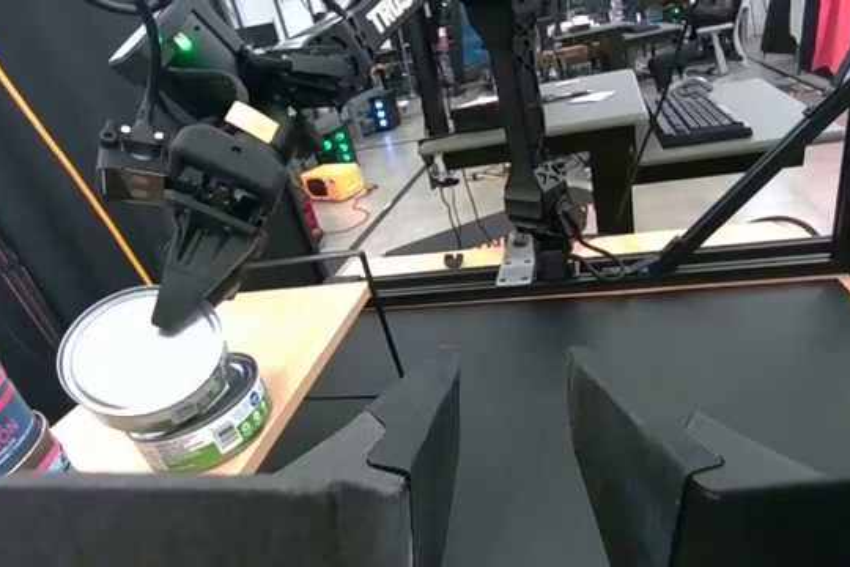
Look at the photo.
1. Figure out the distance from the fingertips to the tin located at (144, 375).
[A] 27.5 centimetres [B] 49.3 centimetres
[A] 27.5 centimetres
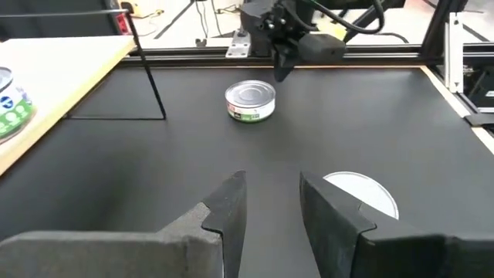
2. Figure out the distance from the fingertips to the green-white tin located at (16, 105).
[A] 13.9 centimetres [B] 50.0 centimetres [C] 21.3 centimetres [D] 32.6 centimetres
[C] 21.3 centimetres
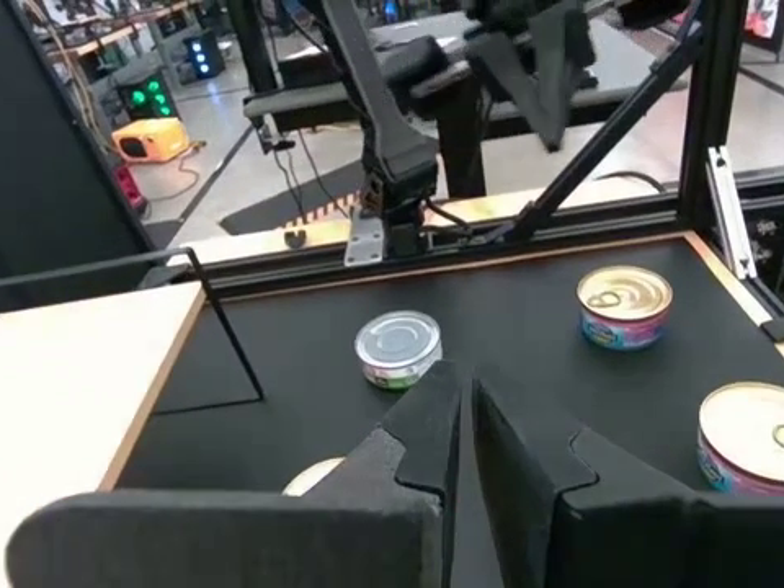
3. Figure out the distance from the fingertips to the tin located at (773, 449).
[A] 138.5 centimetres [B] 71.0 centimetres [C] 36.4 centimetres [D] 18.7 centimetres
[C] 36.4 centimetres
